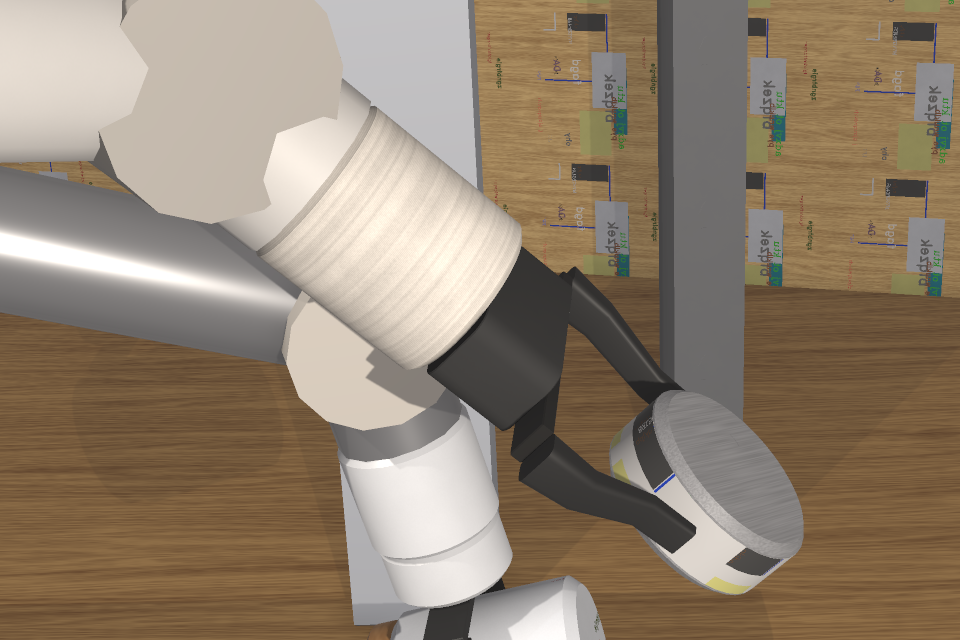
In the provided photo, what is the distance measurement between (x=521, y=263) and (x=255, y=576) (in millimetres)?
2045

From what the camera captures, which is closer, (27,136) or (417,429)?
(27,136)

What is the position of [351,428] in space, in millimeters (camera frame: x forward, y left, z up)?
(979, 66, -56)

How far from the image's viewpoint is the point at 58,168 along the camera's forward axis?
3900 millimetres

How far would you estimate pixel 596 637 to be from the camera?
1.07 m

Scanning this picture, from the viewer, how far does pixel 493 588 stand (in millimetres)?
1097

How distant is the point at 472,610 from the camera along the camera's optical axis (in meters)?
1.02

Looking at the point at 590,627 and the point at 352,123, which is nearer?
the point at 352,123

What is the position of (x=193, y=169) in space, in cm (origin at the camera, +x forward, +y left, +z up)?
(68.0, 10.2, 5.4)

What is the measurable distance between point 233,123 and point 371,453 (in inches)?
13.04

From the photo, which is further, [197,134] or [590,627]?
[590,627]

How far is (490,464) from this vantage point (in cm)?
250.1

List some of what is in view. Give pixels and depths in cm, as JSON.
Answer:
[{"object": "can", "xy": [712, 490], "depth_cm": 75.2}]

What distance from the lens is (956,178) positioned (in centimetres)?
341.4

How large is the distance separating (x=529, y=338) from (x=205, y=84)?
0.516ft

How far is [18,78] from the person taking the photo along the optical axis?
0.61 m

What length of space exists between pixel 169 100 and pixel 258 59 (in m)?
0.04

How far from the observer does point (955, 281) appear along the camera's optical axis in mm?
3495
